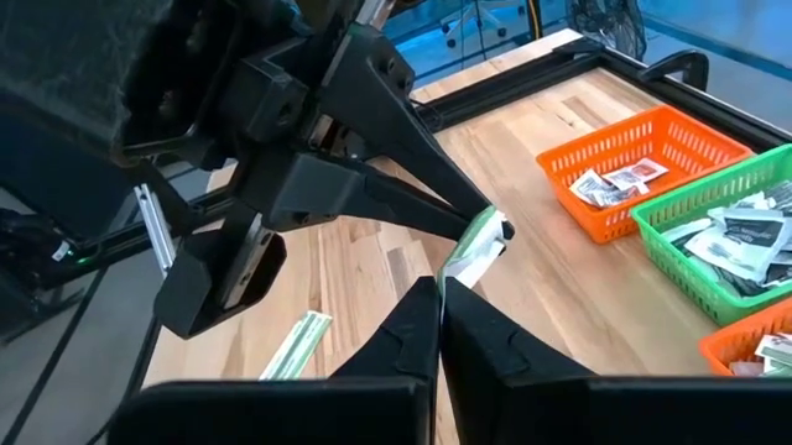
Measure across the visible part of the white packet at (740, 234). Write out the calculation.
Actual size ≈ 4.8 cm
Endpoints: (722, 267), (754, 210)
Apparent size = √((754 - 722)² + (267 - 210)²) = 65 px
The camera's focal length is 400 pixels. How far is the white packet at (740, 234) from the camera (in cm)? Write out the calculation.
Depth = focal length · actual size / apparent size = 400 · 4.8 / 65 = 29.5 cm
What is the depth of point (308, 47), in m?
0.129
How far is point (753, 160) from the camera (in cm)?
33.9
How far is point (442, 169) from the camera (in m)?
0.133
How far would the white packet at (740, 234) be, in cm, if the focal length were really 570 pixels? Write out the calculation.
Depth = focal length · actual size / apparent size = 570 · 4.8 / 65 = 42.1 cm
